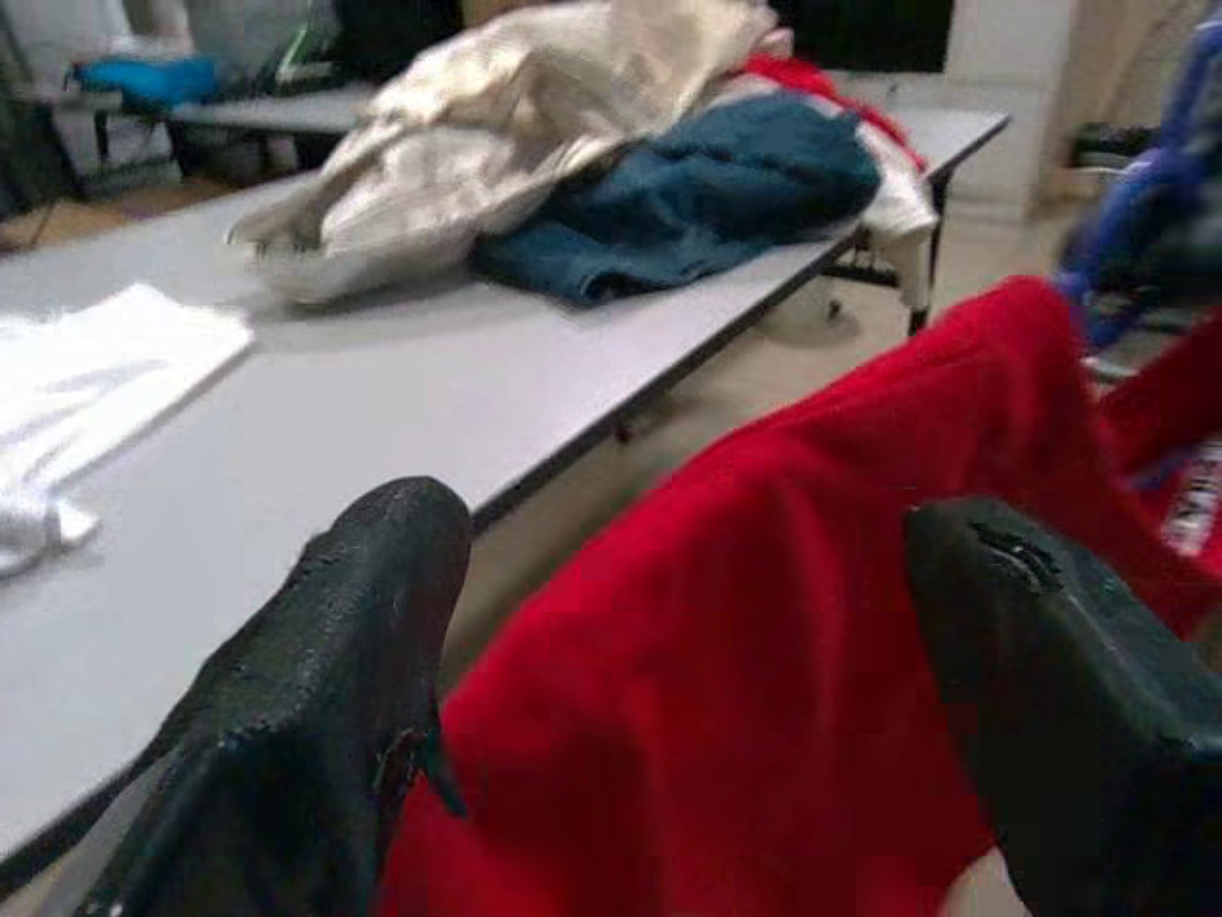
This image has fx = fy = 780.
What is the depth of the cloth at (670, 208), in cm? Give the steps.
Physical span ~ 32.3 cm
Edge pixels: (501, 280), (857, 130)
Span in pixels = sqrt((857 - 501)**2 + (280 - 130)**2) = 386 px
Depth = focal length * physical span / span in pixels = 780 * 32.3 / 386 = 65.3 cm
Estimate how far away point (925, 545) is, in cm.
9.2
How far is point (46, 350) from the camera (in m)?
0.507
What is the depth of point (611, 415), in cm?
44.8
